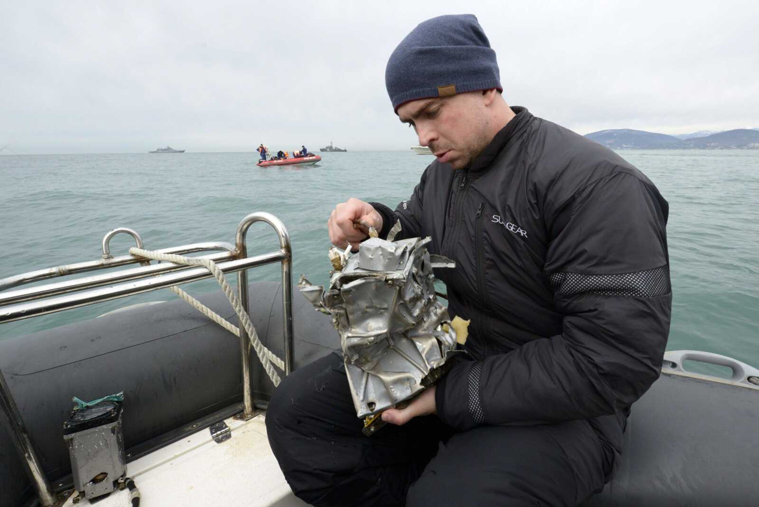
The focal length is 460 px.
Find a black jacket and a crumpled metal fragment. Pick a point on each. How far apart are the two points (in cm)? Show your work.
Black jacket: pixel (546, 277), depth ≈ 83.3 cm
Crumpled metal fragment: pixel (388, 321), depth ≈ 79.8 cm
Offset in the image plane ≈ 29.5 cm
Depth offset = 83.3 − 79.8 = 3.5 cm
Total distance = √(offset in the image plane² + depth offset²) = √(29.5² + 3.5²) = 29.7 cm
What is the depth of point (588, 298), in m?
0.741
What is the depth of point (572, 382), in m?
0.745
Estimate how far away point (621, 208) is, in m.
0.726
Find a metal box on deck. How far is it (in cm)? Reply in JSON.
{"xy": [95, 448], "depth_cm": 101.6}
